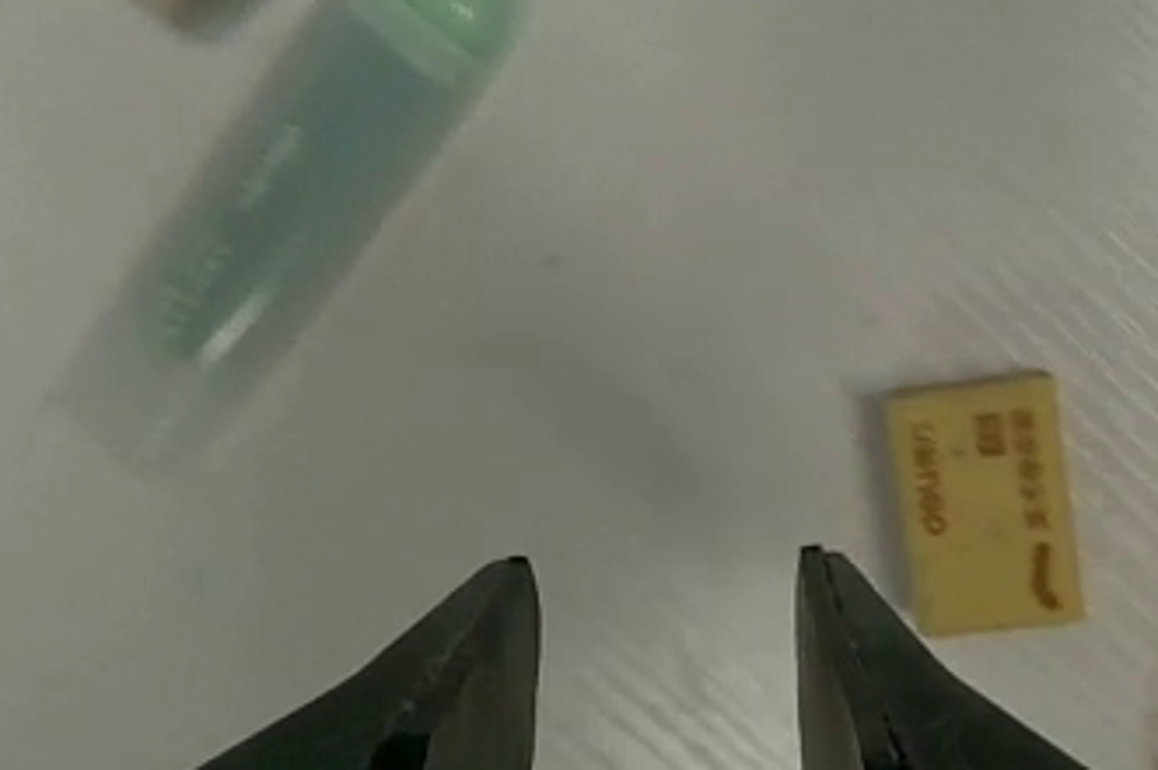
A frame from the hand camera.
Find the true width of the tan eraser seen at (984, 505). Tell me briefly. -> 23 millimeters, roughly.
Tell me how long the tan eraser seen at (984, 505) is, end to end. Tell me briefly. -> I make the tan eraser seen at (984, 505) about 33 millimeters.
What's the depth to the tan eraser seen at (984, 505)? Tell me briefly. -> Close to 178 millimeters.
